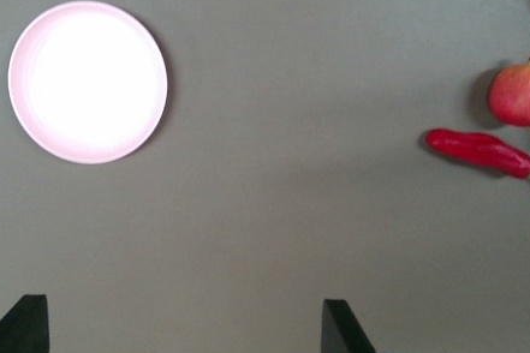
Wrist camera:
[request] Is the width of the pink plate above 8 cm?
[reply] Yes
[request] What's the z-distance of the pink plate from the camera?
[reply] 59.3 cm
